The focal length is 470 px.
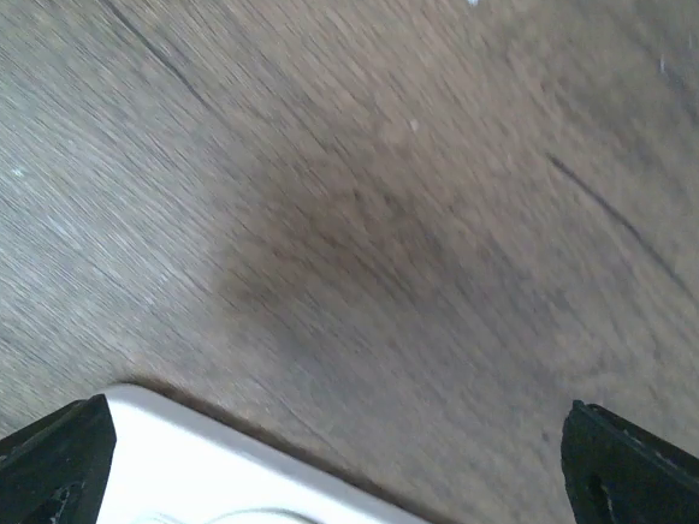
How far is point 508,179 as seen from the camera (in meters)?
0.142

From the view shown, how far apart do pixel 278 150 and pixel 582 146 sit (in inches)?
3.57

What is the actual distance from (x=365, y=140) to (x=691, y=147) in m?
0.100

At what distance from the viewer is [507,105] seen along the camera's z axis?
5.41 inches

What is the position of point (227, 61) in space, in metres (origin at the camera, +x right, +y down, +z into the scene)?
(-0.034, -0.055, 0.129)

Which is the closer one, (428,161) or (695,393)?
(428,161)

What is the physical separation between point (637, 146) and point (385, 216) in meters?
0.079

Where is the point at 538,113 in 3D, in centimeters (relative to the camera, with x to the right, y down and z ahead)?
(5.5, -4.4, 13.9)

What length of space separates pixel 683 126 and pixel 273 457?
6.39 inches

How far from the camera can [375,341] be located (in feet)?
0.489

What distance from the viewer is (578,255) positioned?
14.9 cm

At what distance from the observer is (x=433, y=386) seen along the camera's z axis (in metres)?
0.154

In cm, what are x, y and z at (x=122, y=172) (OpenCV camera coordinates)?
(-6.5, -2.6, 13.2)

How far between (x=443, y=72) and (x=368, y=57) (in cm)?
2.2

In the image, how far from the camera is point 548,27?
5.27 inches

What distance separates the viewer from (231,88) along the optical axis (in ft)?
0.427

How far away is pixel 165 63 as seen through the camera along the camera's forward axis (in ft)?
0.417

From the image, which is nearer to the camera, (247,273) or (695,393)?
(247,273)

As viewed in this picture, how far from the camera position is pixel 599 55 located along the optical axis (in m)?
0.137

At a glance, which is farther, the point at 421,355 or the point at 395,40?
the point at 421,355

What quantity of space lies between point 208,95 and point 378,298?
0.253ft
